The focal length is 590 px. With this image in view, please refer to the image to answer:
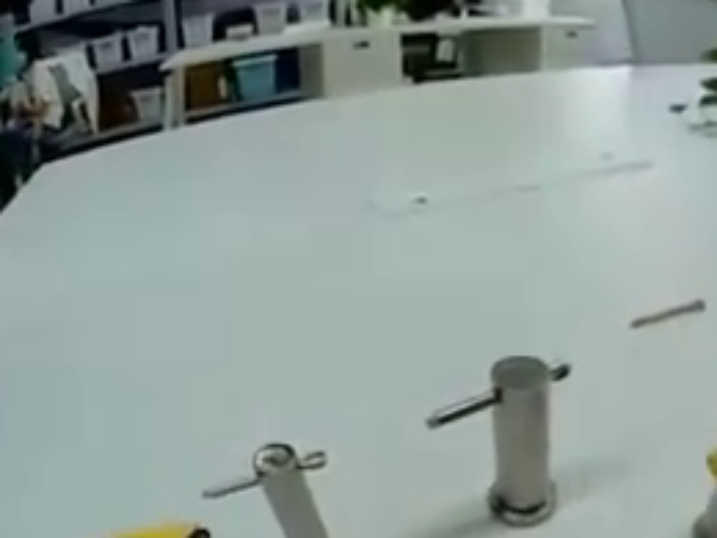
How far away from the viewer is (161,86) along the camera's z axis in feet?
15.560

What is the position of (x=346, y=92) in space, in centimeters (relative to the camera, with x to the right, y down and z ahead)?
(-8.8, -86.3, 281.5)

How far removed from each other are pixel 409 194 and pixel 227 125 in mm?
520

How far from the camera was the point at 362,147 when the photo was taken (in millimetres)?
692

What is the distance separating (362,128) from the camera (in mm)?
793

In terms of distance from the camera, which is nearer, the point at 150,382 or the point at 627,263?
the point at 150,382

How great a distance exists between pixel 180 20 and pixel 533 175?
4861mm

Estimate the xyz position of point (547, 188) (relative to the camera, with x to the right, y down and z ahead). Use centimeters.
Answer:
(16.9, -7.3, 50.6)

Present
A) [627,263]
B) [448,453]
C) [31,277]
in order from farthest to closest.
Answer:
[31,277] > [627,263] > [448,453]

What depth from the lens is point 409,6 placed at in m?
3.439

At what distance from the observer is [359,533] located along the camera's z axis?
8.14 inches

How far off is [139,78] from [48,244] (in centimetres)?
472.7

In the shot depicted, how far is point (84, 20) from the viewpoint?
4441 mm

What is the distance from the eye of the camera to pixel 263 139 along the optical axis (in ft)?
2.651

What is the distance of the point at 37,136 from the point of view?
134.95 inches

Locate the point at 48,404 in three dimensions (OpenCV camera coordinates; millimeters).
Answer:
(-191, 76, 308)

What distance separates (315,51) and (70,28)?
2.999 m

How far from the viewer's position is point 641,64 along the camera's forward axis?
48.66 inches

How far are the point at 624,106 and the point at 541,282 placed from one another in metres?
0.587

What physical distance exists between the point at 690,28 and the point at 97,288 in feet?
4.831

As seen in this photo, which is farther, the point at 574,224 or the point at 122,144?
the point at 122,144

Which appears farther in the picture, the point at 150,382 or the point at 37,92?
the point at 37,92

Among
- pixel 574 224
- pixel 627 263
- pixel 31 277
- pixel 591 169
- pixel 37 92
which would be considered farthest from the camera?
pixel 37 92
